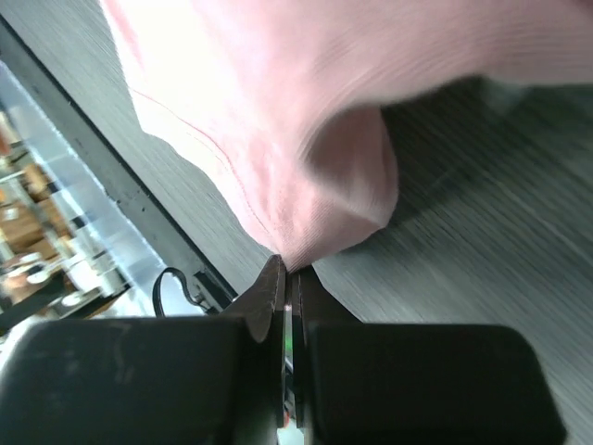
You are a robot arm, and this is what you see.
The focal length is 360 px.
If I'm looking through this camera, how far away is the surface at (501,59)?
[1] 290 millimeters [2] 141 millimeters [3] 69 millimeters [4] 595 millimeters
3
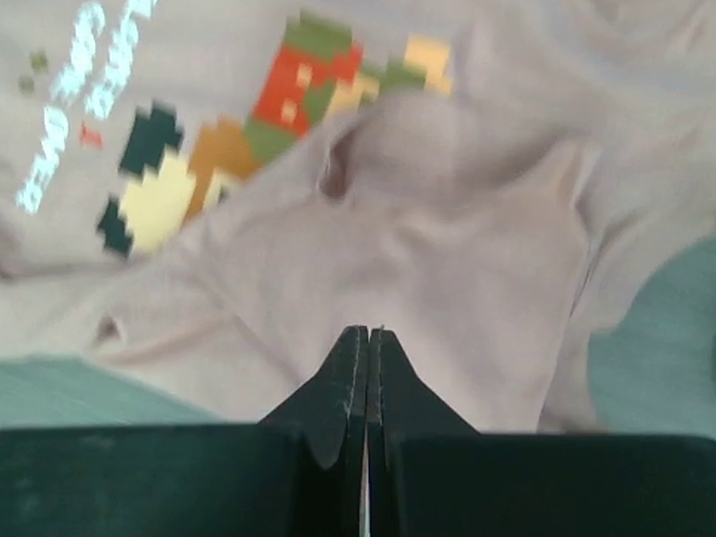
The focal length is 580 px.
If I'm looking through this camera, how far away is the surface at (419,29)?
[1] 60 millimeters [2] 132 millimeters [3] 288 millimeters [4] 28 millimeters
3
